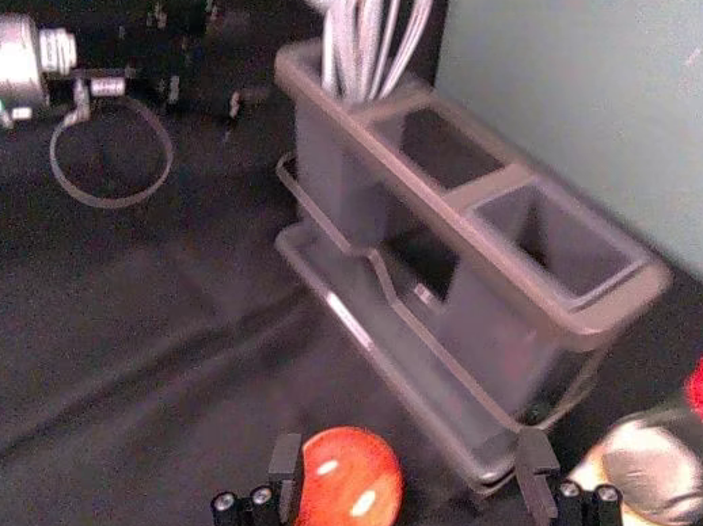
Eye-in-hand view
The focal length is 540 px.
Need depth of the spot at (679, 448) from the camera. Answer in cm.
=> About 20.0 cm.
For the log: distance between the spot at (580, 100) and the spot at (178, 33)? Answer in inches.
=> About 24.4 in.
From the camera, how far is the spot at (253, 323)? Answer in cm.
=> About 37.5 cm.
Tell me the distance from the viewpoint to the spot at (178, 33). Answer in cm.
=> About 40.6 cm.
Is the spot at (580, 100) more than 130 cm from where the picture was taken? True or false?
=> False.
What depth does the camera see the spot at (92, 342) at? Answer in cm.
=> About 35.6 cm.
